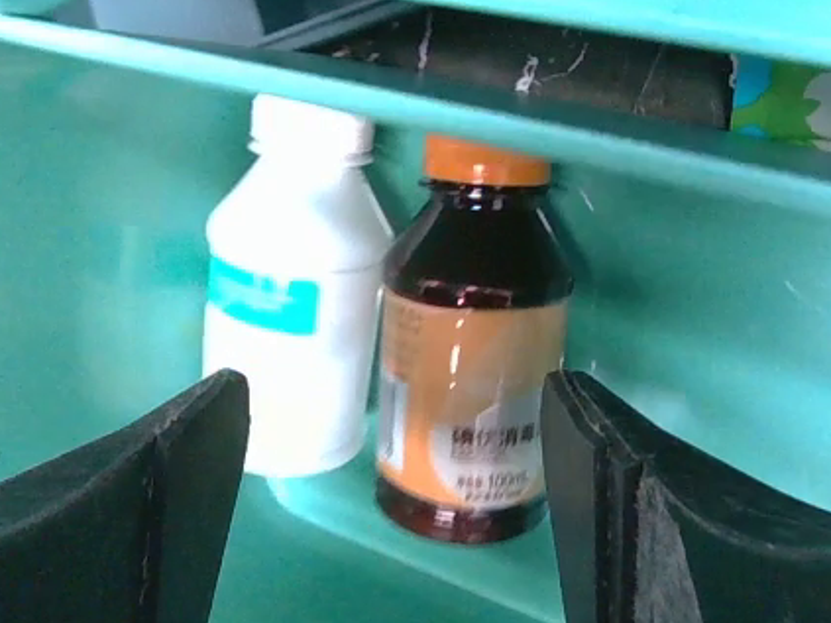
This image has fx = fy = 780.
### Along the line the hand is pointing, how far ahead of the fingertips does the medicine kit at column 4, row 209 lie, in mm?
12mm

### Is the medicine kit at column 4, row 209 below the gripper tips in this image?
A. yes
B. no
B. no

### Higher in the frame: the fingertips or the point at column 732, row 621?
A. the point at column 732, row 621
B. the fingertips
B. the fingertips

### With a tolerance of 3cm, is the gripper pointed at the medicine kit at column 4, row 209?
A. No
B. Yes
A. No

